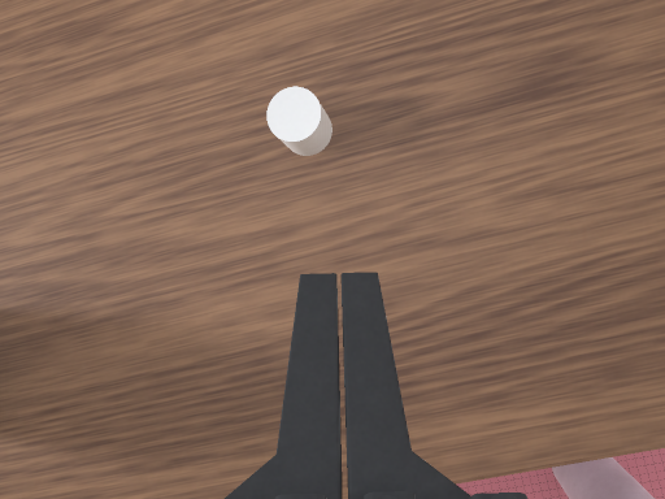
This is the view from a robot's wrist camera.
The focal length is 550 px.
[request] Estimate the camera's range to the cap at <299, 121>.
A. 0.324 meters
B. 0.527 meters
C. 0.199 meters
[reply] C
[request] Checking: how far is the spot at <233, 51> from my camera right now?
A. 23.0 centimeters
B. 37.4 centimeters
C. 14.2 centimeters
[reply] A
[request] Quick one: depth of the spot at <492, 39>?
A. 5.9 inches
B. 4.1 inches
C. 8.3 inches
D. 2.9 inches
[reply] C
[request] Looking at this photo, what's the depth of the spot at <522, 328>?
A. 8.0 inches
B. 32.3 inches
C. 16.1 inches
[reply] A
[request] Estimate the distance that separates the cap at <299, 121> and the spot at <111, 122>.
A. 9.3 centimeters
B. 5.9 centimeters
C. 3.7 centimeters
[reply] A
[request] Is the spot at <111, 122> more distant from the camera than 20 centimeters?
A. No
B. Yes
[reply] B
